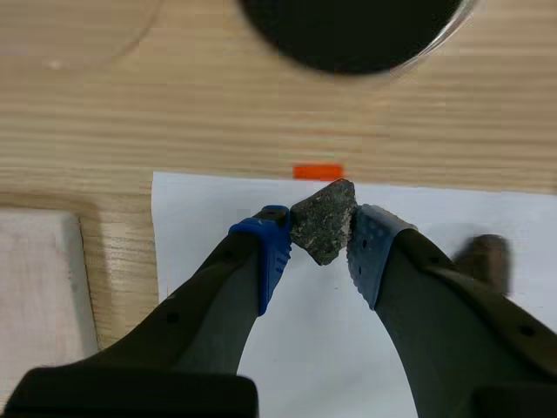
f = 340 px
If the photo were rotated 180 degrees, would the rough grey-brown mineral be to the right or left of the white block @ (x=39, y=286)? left
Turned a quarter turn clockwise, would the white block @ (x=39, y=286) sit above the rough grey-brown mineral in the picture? yes
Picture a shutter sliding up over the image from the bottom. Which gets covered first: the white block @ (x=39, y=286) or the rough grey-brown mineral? the white block
